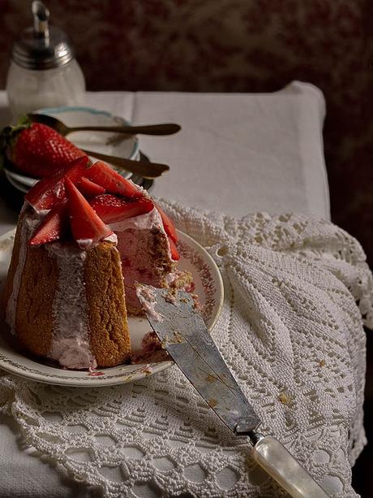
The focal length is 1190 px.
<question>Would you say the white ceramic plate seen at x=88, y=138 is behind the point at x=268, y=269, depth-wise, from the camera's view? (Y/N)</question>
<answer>Y</answer>
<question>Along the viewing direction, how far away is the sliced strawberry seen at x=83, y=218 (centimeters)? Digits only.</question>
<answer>78.6</answer>
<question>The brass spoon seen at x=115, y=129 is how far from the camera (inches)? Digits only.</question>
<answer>41.7</answer>
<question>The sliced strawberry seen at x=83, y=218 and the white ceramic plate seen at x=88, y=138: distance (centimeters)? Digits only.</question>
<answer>30.6</answer>
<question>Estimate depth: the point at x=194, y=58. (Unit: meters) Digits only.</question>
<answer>1.317</answer>
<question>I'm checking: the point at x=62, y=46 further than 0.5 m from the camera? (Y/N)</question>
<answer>Y</answer>
